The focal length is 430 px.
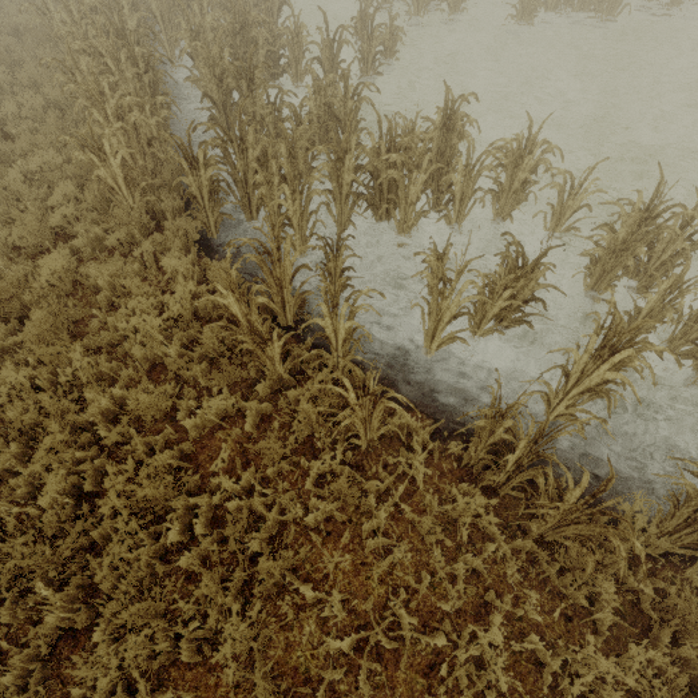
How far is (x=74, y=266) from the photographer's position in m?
6.57

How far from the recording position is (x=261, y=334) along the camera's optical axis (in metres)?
5.10

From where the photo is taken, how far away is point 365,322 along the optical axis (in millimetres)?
6260

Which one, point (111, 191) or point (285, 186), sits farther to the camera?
point (111, 191)

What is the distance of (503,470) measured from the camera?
4175 millimetres

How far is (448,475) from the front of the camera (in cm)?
488

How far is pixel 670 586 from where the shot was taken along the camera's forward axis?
383 centimetres

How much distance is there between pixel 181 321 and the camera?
6.28 m

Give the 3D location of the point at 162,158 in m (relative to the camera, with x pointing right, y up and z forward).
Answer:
(-3.19, 3.25, 7.38)

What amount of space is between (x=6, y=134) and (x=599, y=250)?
11627mm

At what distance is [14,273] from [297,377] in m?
4.79

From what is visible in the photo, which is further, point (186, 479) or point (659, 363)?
point (659, 363)

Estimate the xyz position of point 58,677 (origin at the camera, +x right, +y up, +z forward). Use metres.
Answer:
(-2.80, -3.16, 4.07)

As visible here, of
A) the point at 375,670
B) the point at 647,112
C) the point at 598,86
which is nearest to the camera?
the point at 375,670

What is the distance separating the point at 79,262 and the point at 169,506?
4.61 meters

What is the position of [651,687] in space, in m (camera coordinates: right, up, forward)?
(2.73, -3.06, 3.80)

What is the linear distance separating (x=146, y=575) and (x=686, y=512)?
17.1 feet

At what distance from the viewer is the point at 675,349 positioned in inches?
221

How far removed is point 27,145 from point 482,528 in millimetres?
10172

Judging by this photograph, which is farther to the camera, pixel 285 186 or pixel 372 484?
pixel 285 186

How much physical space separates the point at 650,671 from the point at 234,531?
3.89 m

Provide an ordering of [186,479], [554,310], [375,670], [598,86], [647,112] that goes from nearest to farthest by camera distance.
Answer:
[375,670]
[186,479]
[554,310]
[647,112]
[598,86]

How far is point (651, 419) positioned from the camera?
5388 mm
